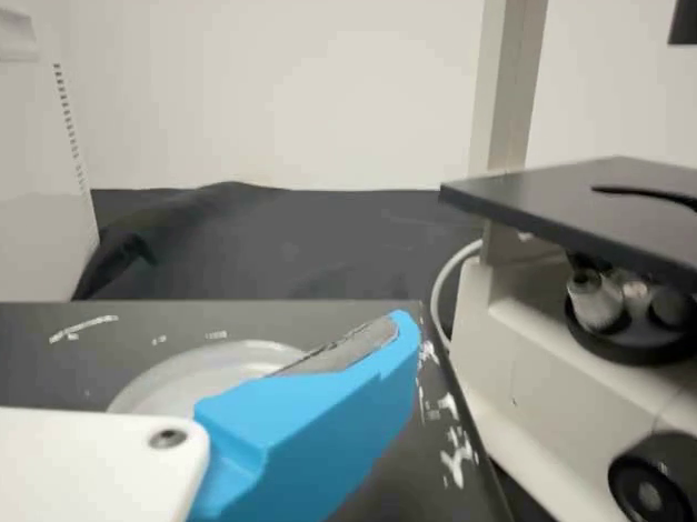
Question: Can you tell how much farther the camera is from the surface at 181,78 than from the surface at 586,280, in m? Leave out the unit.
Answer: 0.755

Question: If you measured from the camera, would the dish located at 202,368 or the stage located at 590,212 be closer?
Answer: dish

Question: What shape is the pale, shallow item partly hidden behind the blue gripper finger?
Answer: Round, like a disc

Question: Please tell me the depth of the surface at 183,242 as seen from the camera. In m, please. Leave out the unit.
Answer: 0.748

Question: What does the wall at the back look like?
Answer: It is a plain, off-white wall.

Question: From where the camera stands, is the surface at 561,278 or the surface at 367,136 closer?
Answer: surface at 561,278

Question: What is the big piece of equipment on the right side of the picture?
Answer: It looks like an inverted microscope with a cream-coloured body and a dark stage on top.

